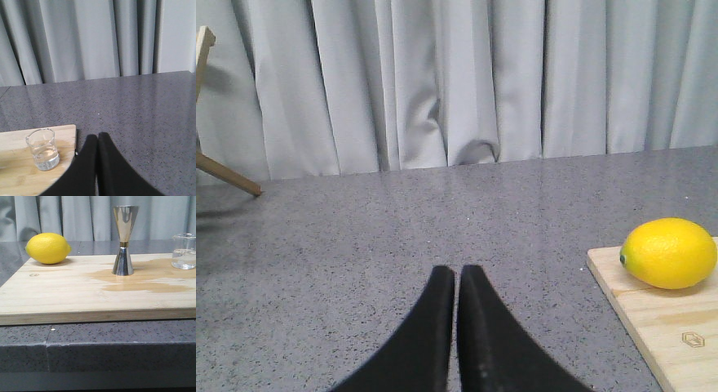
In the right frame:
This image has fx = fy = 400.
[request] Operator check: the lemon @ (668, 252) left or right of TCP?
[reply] right
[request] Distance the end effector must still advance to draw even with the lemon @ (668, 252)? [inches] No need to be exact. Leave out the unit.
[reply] 8
